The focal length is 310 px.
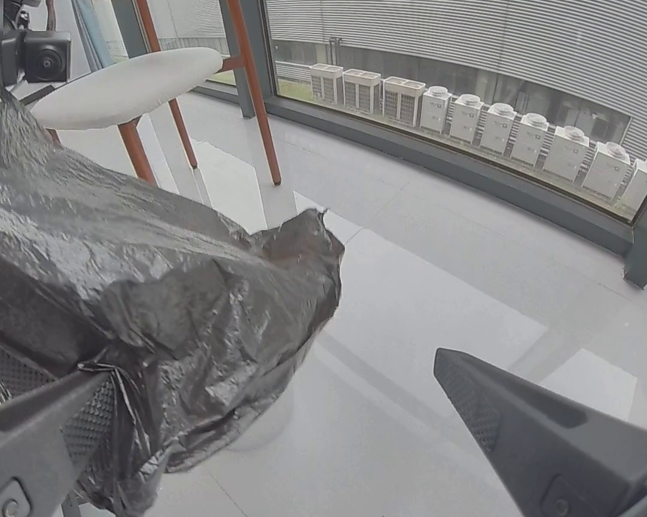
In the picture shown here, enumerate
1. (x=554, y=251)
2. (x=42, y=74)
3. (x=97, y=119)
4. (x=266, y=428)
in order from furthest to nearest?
1. (x=554, y=251)
2. (x=266, y=428)
3. (x=97, y=119)
4. (x=42, y=74)

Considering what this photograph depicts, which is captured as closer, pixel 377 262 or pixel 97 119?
pixel 97 119

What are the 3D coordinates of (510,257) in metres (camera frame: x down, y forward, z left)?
(0.010, 0.677, -0.437)

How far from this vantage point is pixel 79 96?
1.265ft

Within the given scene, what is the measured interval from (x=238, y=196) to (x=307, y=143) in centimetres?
35.1

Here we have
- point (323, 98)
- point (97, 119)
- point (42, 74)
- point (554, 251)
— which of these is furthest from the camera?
point (323, 98)

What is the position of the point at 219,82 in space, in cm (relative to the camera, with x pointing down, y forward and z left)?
(-94.9, 143.4, 55.6)

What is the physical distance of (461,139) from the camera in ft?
2.792

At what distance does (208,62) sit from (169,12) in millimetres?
1311

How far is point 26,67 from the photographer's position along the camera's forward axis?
10.8 cm

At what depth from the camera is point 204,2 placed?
3.354 ft

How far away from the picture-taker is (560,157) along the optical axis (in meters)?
0.688

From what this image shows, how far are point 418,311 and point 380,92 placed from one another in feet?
2.367

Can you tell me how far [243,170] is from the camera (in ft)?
3.130

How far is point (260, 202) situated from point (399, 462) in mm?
685

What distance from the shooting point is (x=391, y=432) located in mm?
474

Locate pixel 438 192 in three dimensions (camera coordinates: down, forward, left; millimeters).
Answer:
(-176, 835, -326)

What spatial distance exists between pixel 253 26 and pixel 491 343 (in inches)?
50.61

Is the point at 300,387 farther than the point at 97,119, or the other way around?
the point at 300,387

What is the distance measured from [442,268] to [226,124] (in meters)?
1.051

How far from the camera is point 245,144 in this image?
106.8cm

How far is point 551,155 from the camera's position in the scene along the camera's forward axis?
0.703m
